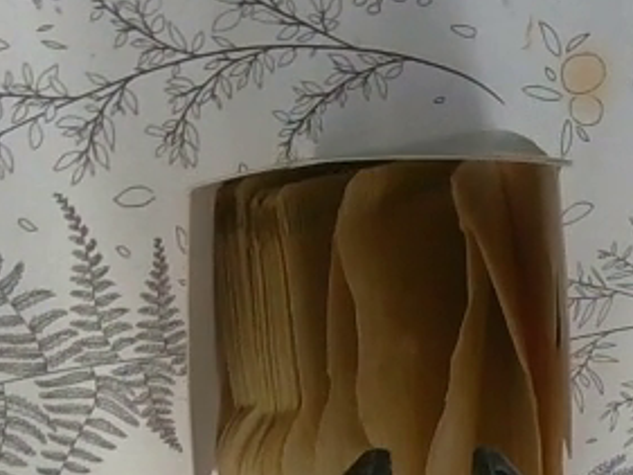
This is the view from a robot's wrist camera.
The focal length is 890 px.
Give me the depth of pixel (170, 21). Report lengths in cm. ~24.8 cm
How far are pixel (471, 316) and pixel (262, 246) from each other? Report lengths in cm. ~3.7 cm
Find the distance between pixel (269, 73) and the camera. Report lengths in cm. ~24.9 cm
Now determine: pixel (262, 246) or pixel (444, 136), which is farther from the camera? pixel (444, 136)
